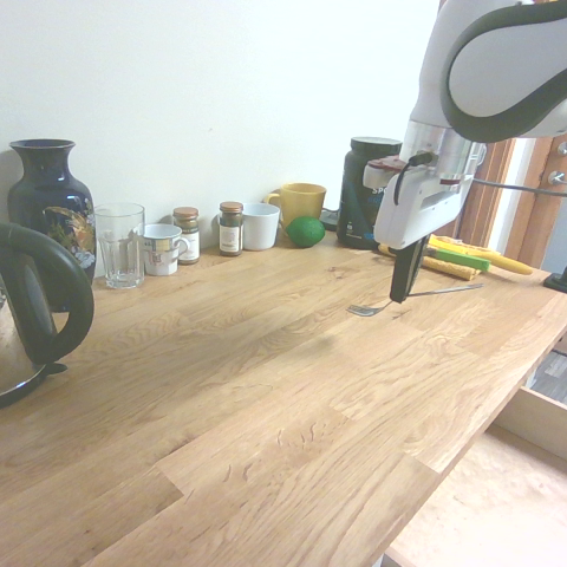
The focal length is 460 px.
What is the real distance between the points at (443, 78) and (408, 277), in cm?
25.5
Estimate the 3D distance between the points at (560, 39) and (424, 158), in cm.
17.2
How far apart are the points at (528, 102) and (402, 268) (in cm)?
26.5
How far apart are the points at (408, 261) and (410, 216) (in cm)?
10.7
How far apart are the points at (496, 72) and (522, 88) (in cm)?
2.3
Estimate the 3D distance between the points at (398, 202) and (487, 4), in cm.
20.0
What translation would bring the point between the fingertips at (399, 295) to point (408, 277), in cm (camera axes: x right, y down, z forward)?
0.2, -2.5, -3.0
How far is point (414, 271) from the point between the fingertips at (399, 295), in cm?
4.4
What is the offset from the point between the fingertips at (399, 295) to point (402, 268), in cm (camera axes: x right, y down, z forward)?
-0.6, -3.6, -2.9
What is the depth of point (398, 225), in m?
0.487
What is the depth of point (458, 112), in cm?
38.9
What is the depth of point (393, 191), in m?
0.478
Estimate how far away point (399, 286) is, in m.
0.602
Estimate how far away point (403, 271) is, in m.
0.589
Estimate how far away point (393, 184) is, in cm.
48.5
